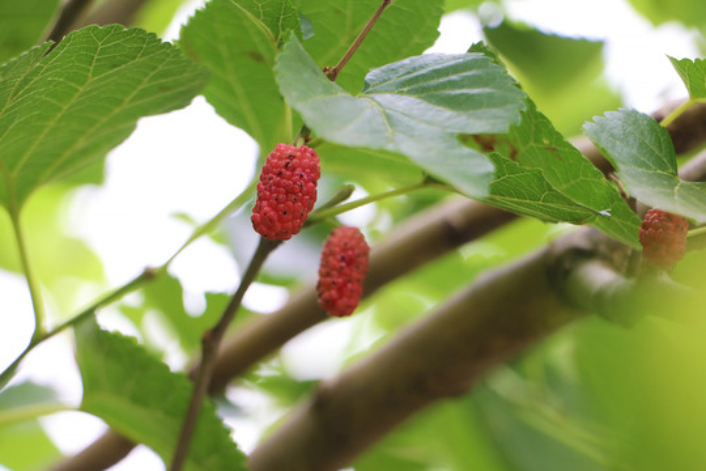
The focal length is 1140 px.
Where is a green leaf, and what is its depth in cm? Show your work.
Location: (409, 110)
Opposite edges: (281, 89), (517, 121)
Apparent size = √((517 - 281)² + (121 - 89)²) = 238 px
Actual size ≈ 5.1 cm
Distance = focal length × actual size / apparent size = 1140 × 5.1 / 238 = 24.4 cm
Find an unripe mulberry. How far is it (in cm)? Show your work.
Location: (285, 191)
Opposite edges: (271, 240), (302, 145)
Apparent size = √((302 - 271)² + (240 - 145)²) = 100 px
Actual size ≈ 2.3 cm
Distance = focal length × actual size / apparent size = 1140 × 2.3 / 100 = 26.2 cm
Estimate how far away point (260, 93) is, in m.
0.336
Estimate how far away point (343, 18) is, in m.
0.313
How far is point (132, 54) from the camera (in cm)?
28.9
